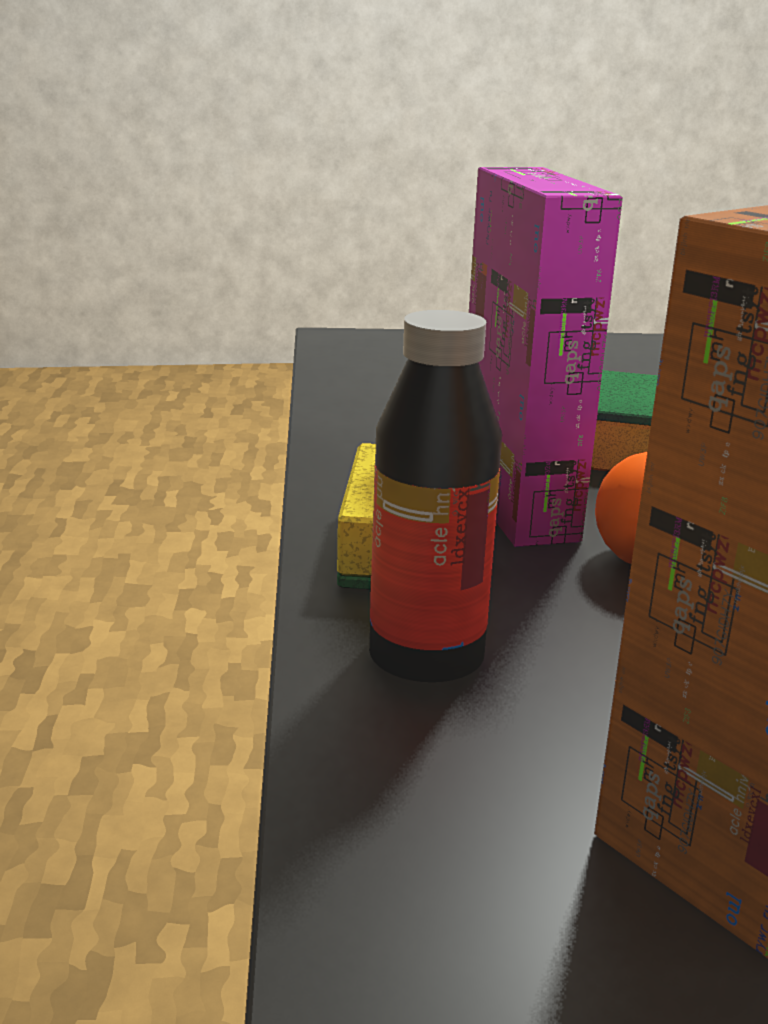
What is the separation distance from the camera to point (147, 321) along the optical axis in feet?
10.256

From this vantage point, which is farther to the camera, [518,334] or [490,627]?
[518,334]

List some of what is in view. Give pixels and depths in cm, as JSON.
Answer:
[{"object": "bottle", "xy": [435, 504], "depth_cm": 40.7}]

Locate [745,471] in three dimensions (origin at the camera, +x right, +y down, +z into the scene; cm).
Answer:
(9.2, -1.0, 28.0)

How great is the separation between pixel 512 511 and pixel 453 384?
0.166 metres

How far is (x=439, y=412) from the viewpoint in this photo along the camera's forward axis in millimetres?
398

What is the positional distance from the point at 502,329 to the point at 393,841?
28.3 centimetres

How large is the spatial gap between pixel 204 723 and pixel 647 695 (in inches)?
52.63

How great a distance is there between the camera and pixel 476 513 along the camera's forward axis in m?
0.414

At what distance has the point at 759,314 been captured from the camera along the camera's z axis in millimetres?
267

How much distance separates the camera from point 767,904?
1.012ft

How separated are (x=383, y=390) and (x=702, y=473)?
1.641 ft

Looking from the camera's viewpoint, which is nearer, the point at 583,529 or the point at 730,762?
the point at 730,762

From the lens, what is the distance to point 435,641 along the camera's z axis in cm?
43.1

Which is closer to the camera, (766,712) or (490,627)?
(766,712)

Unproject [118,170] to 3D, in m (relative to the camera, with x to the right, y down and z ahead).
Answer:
(-0.710, -0.914, 2.948)

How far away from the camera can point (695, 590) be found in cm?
30.2

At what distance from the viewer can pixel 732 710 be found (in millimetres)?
302
